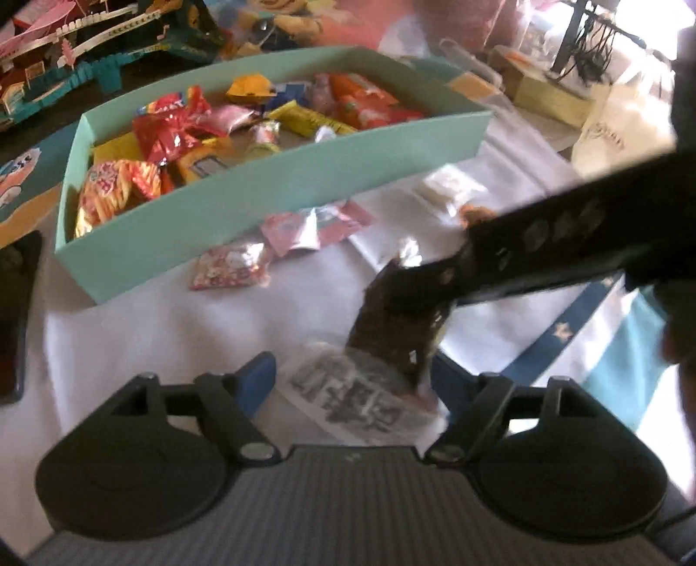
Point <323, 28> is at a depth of 38.0 cm.
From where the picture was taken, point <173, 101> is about 27.6 cm away.
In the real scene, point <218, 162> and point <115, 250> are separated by 11.2 cm, point to point.
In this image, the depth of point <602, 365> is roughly 18.5 cm.
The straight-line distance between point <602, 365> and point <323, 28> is 53.6 cm.
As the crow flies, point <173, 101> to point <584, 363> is 45.4 cm.
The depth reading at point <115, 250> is 15.7 cm.
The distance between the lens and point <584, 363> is 18.6 cm.
